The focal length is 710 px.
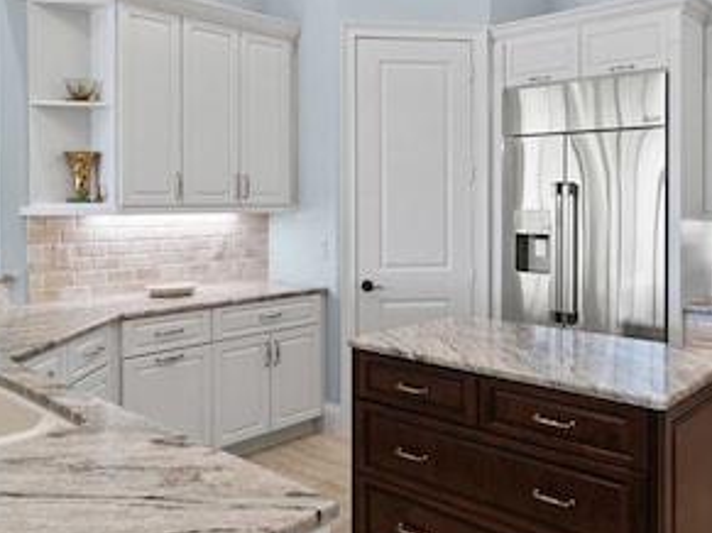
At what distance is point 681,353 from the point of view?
7.39ft

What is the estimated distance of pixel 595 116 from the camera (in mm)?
3725

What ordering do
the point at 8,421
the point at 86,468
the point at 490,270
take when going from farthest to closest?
the point at 490,270 → the point at 8,421 → the point at 86,468

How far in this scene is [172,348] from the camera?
3.87m

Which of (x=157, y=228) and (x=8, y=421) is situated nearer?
(x=8, y=421)

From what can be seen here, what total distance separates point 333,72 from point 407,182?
798 mm

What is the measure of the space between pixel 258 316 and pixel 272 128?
118 centimetres

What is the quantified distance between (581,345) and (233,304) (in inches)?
86.7

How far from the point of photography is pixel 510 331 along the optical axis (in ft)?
8.99

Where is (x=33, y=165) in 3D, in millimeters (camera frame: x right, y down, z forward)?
(-1582, -530, 3964)

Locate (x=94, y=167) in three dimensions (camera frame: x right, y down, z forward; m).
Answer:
(-1.33, -0.54, 4.07)

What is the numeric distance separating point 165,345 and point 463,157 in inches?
77.6

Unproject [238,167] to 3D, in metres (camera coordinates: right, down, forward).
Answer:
(-0.66, -0.60, 4.40)

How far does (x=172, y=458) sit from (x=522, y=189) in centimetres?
311

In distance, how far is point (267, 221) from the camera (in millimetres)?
4934

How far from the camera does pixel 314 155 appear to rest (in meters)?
4.55

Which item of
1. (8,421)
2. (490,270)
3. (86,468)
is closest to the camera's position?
(86,468)

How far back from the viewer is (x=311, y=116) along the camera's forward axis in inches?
179

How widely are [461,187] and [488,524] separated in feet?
7.95

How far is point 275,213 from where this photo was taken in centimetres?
484

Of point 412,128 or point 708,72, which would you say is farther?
point 412,128

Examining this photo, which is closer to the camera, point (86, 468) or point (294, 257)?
point (86, 468)

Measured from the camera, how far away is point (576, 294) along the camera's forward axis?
3.90m
